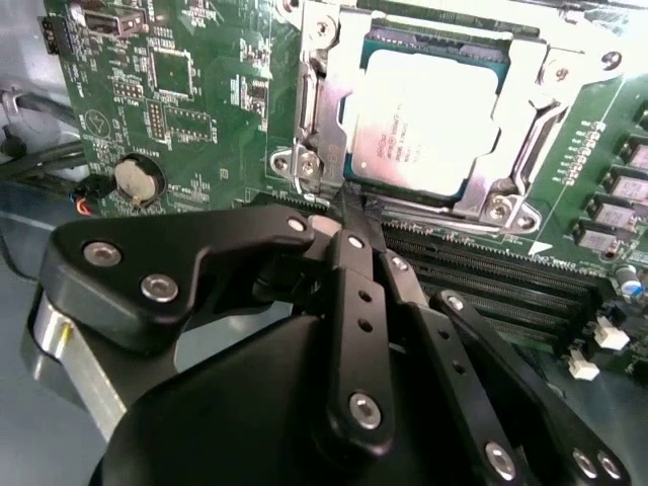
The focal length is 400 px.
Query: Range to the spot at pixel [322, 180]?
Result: It's about 150 millimeters away.
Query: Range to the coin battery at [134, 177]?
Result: It's about 176 millimeters away.
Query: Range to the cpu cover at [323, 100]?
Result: It's about 133 millimeters away.
